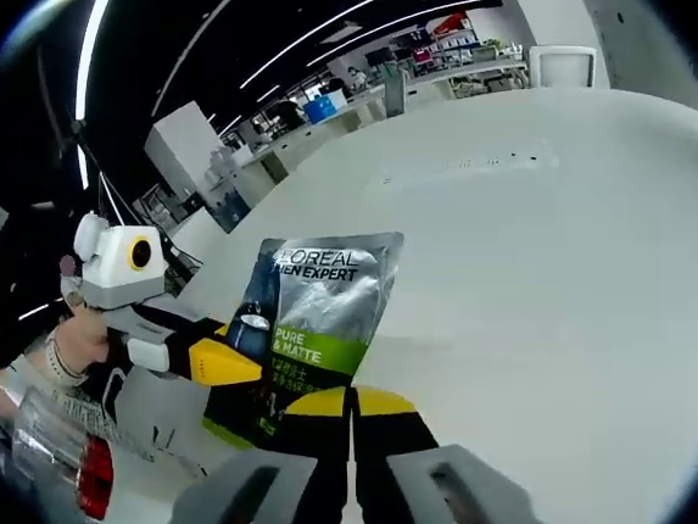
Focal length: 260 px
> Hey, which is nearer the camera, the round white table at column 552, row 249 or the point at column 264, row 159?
The round white table at column 552, row 249.
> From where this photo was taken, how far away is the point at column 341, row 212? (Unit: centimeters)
38.3 centimeters.
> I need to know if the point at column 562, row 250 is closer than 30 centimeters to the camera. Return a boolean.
True
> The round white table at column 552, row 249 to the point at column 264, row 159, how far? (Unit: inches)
151.8 inches.
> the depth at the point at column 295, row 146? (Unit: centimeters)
266.6 centimeters.
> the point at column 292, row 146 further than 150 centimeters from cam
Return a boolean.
True
